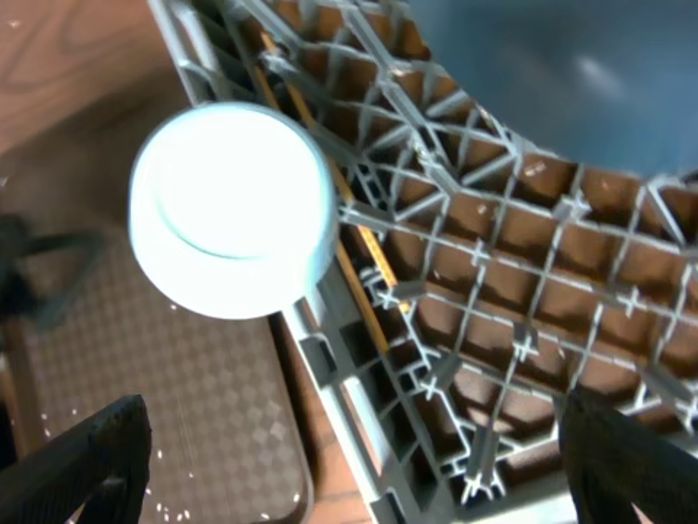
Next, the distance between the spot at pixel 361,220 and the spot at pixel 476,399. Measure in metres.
0.148 m.
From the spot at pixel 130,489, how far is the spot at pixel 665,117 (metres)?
0.216 m.
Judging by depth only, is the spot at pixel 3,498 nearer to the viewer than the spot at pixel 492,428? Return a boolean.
True
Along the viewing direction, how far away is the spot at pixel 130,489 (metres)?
0.093 m.
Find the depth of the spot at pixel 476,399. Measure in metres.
0.327 m.
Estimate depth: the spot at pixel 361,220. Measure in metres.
0.333 m.
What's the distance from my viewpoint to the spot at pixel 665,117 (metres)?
0.183 m.
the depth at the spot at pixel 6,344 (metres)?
0.485 m.
